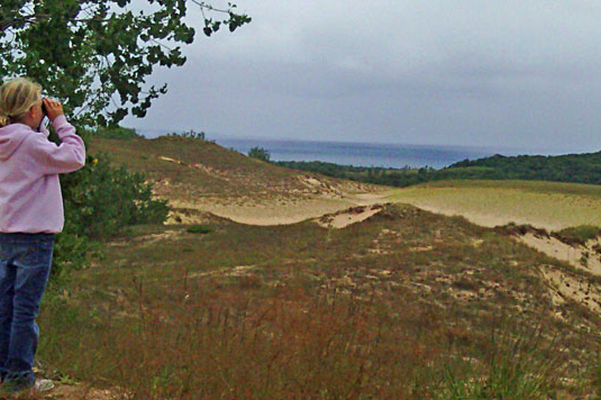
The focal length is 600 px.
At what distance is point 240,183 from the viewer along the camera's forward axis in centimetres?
4665

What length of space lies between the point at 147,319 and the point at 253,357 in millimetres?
841

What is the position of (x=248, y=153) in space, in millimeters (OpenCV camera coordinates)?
(-5358, -4846, 64428)

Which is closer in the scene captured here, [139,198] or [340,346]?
[340,346]

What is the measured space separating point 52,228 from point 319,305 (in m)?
1.65

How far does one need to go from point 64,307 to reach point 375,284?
8412 millimetres

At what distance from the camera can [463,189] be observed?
42.6 m

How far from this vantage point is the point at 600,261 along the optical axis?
78.5 ft

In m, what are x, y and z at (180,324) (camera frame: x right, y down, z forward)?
(-0.76, 0.79, 3.84)

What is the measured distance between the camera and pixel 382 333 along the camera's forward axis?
4.33 meters

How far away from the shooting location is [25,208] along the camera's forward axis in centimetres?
354

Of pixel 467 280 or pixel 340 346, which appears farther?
pixel 467 280

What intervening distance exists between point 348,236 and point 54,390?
19.1 m

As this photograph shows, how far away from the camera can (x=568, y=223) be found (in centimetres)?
3017

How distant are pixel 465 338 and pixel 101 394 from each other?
618cm

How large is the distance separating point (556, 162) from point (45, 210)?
218ft

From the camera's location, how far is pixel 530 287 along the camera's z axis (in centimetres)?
1534

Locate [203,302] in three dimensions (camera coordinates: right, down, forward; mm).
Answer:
(-716, 769, 4519)

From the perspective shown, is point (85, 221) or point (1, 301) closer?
point (1, 301)

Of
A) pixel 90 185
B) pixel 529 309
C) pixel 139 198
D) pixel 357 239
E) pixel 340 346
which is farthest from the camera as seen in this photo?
pixel 139 198

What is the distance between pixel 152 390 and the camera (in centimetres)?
304

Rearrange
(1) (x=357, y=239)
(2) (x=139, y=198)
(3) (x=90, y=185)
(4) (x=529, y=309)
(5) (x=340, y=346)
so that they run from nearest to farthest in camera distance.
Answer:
(5) (x=340, y=346) → (3) (x=90, y=185) → (4) (x=529, y=309) → (1) (x=357, y=239) → (2) (x=139, y=198)

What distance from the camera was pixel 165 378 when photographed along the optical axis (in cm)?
306
